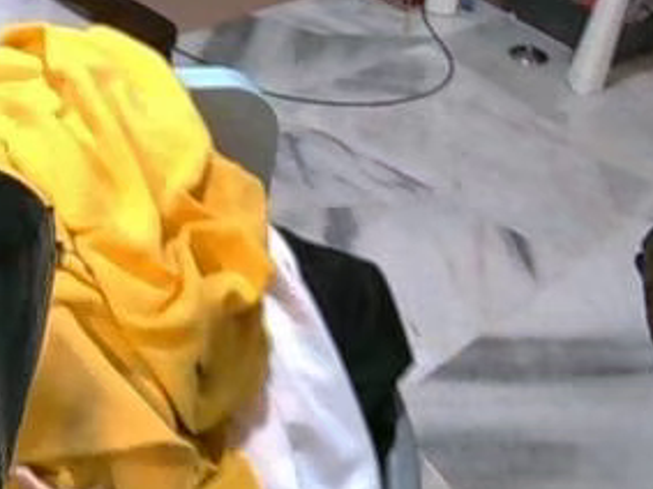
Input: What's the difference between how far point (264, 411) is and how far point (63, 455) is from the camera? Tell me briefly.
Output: That's about 0.062m.
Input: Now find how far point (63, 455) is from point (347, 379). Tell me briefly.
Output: They're about 0.145m apart.
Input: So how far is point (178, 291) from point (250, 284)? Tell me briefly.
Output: My estimate is 0.031m.
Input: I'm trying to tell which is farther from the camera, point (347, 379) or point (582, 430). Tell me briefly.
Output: The farther one is point (582, 430).
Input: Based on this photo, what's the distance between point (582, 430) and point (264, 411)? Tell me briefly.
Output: Estimated: 0.873m.
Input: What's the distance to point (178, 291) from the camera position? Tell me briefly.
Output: It's about 0.336m away.
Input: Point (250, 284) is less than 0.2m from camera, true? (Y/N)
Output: N
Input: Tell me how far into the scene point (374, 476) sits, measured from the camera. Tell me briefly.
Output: Maybe 0.384m.
